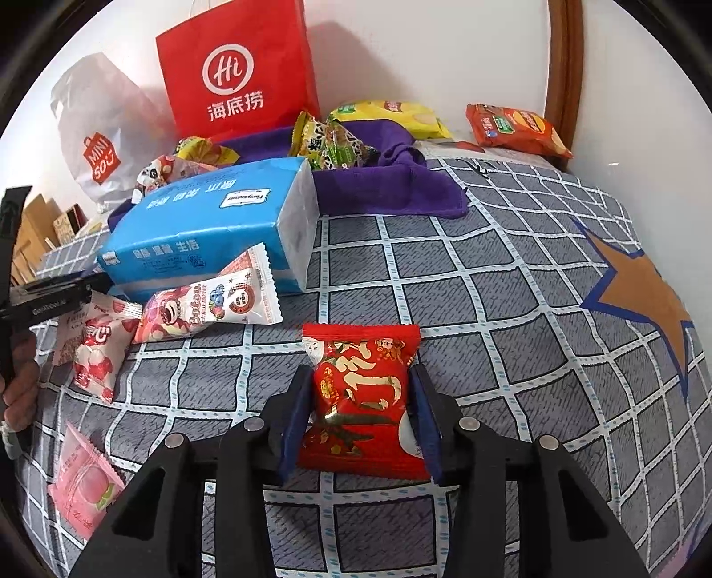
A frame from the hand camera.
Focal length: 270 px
Input: Pixel [324, 370] nearer to the lens than the grey checked bedspread seen at [511, 284]?
Output: yes
Input: closer one? the red packet seen at [363, 395] / the blue tissue pack seen at [208, 222]
Output: the red packet
Input: Out of pixel [284, 440] and pixel [151, 261], which one is the farther away?
Output: pixel [151, 261]
Input: depth check: pixel [239, 226] beyond pixel [366, 432]?
Output: yes
Input: Find the depth of pixel [212, 515].
Output: about 73 mm
Input: Tell me how far into the scene pixel [340, 373] sits, measured from the camera.
Output: about 100 mm
